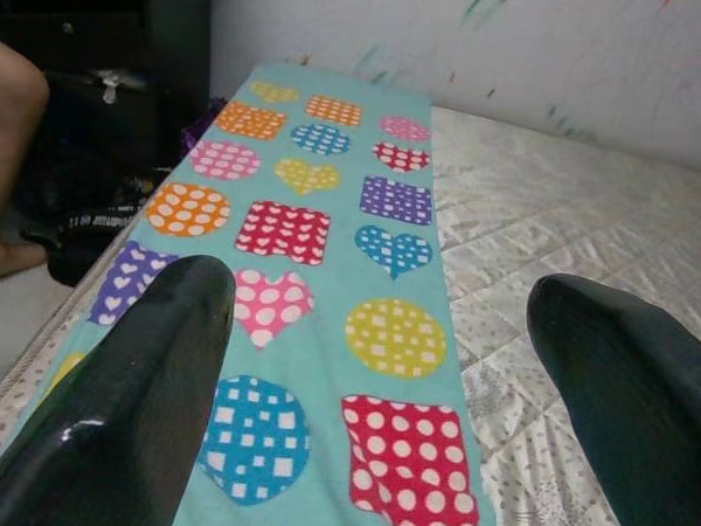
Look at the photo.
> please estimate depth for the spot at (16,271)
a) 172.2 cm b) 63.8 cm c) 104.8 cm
c
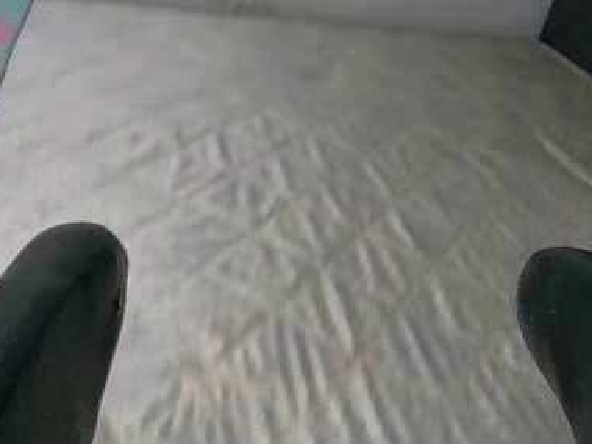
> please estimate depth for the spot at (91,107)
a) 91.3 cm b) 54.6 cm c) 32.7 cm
a
